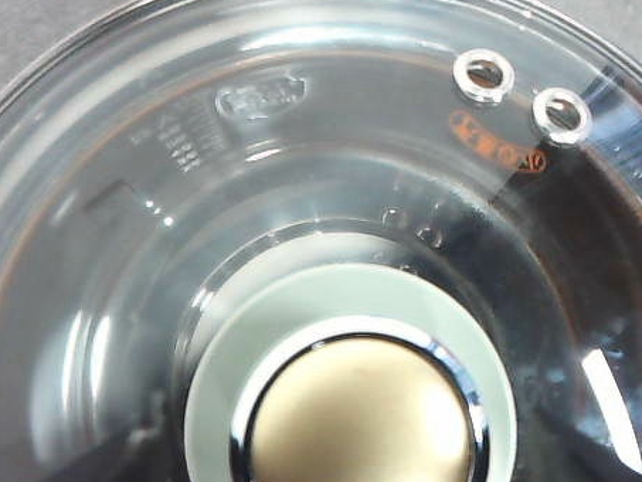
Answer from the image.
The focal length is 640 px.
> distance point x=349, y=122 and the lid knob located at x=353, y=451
Around 10.3 cm.
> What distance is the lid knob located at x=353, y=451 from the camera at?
Around 11.1 cm.
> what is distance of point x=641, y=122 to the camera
Around 17.4 cm.
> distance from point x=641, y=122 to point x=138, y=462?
Around 15.2 cm.
